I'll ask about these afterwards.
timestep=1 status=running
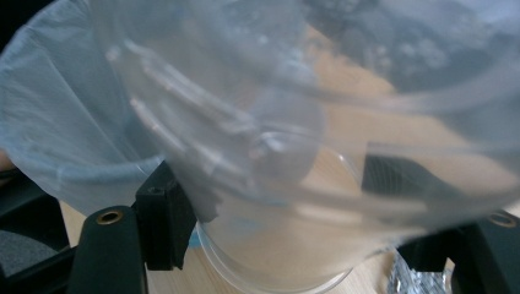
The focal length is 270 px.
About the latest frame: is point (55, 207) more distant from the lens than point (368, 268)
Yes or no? Yes
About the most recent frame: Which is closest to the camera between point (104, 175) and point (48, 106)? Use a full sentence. In the depth comparison of point (104, 175) and point (48, 106), the closer one is point (104, 175).
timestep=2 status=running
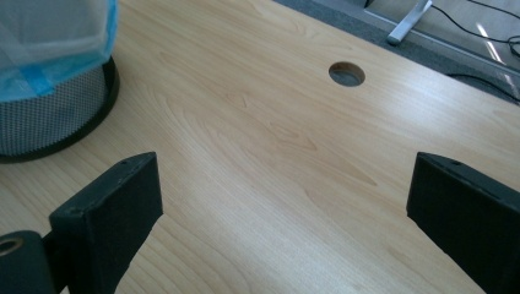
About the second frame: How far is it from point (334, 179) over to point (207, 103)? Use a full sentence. The segment joining point (334, 179) and point (207, 103) has a length of 17.1 cm.
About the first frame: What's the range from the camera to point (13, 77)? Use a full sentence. Relative to the camera, point (13, 77) sits at a depth of 20.2 cm.
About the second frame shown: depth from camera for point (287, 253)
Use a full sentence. Point (287, 253) has a depth from the camera of 23.4 cm.
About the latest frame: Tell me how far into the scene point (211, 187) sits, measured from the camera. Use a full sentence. Along the camera's viewing axis, point (211, 187) is 26.4 cm out.
